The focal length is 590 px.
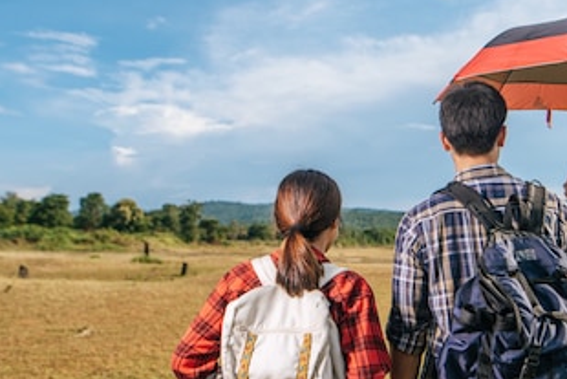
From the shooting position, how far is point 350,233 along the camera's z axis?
260ft

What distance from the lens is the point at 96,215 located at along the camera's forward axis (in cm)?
6983

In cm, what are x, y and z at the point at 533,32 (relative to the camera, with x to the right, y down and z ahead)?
(150, -95, 334)

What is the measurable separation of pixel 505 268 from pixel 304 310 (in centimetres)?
79

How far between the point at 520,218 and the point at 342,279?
2.52ft

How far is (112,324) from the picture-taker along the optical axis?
52.9ft

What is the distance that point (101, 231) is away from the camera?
62.6m

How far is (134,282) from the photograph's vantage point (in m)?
27.0

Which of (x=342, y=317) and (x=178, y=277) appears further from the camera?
(x=178, y=277)

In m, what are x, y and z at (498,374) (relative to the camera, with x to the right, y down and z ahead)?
(0.77, 0.66, 2.00)

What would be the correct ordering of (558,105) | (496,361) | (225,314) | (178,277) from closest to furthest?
(496,361)
(225,314)
(558,105)
(178,277)

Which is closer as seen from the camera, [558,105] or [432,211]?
[432,211]

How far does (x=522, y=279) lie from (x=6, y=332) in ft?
50.1

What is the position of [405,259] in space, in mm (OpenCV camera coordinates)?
(509, 289, 2384)

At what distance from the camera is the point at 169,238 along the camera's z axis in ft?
214

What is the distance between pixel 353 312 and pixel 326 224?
0.40 meters

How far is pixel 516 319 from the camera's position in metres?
1.96

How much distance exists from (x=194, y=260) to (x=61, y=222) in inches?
1223

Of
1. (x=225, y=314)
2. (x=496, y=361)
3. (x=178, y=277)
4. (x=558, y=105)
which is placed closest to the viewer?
(x=496, y=361)

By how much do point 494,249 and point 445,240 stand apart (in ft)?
0.78

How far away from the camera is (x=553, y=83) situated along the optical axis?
4.16 meters

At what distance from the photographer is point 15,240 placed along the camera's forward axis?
5457 centimetres
